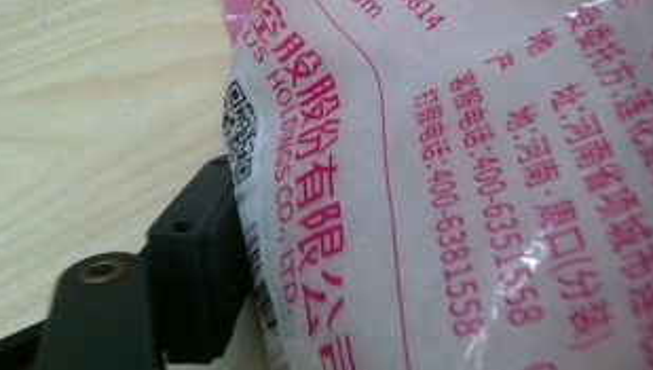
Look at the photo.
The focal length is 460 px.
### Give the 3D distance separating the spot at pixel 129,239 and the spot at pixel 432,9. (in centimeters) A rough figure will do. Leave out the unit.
8

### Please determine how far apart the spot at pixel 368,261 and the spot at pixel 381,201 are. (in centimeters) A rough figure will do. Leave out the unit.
1

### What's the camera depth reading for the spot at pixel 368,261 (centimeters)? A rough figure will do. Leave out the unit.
6

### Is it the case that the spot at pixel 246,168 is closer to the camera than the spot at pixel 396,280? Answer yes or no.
no

